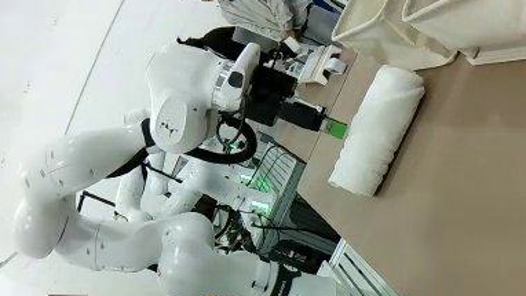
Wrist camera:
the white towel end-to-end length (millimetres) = 205
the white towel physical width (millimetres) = 83
